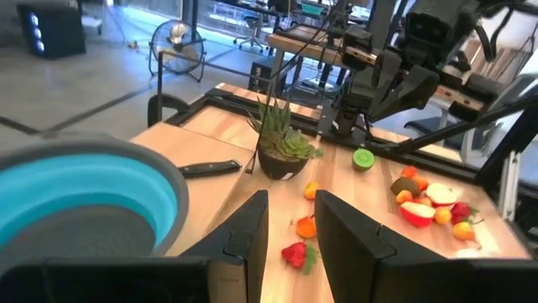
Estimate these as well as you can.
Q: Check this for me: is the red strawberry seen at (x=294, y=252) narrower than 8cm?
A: yes
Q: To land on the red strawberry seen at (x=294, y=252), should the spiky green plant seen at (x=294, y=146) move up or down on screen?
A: down
